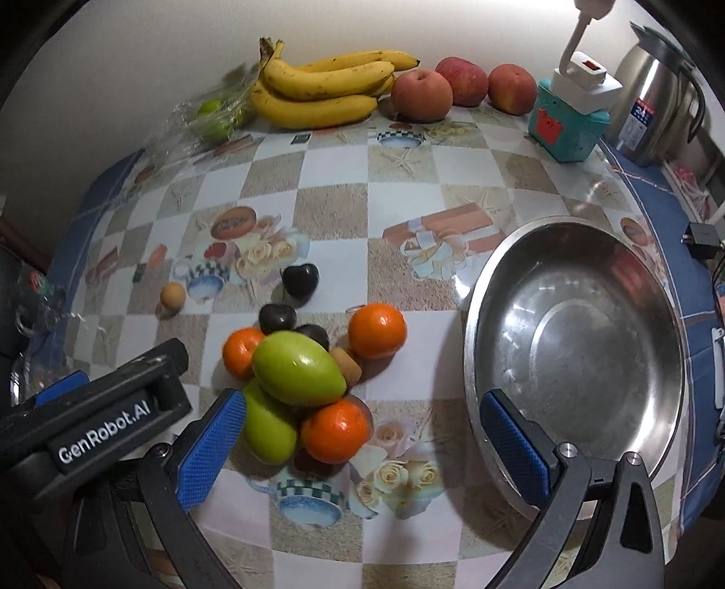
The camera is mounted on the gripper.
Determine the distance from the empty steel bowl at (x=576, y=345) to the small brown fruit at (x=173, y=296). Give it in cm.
around 33.7 centimetres
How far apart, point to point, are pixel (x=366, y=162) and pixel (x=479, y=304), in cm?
around 18.2 centimetres
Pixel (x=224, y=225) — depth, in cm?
around 24.4 centimetres
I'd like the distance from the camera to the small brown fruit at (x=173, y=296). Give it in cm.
around 20.4 centimetres
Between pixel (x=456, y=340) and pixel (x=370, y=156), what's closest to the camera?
pixel (x=456, y=340)
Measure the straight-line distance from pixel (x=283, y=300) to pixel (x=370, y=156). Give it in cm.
around 16.9 centimetres
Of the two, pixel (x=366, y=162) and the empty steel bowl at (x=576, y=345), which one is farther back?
pixel (x=366, y=162)
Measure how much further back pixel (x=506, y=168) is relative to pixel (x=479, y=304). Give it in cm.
around 7.5 centimetres
